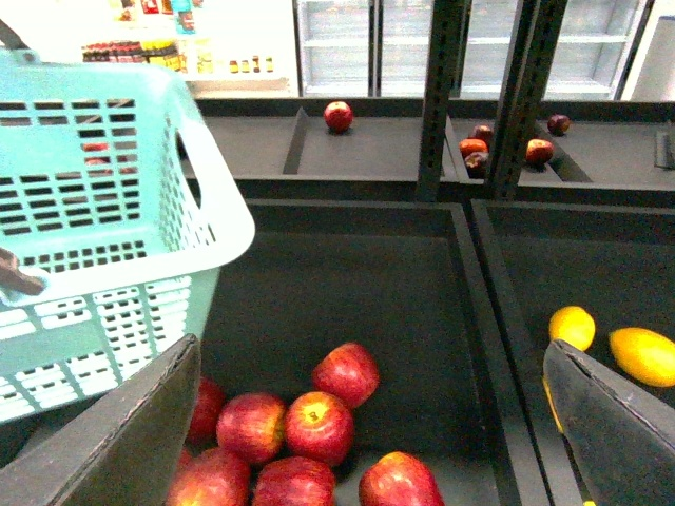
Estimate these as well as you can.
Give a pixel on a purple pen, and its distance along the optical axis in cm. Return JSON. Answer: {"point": null, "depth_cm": null}
Find a small yellow lemon and give the pixel. Return JSON. Answer: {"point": [572, 328]}
How far is the longer mango from me, looking through this camera? (in cm) Return JSON. Answer: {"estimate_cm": 53.4}
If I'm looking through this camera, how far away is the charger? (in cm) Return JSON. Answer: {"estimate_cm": null}
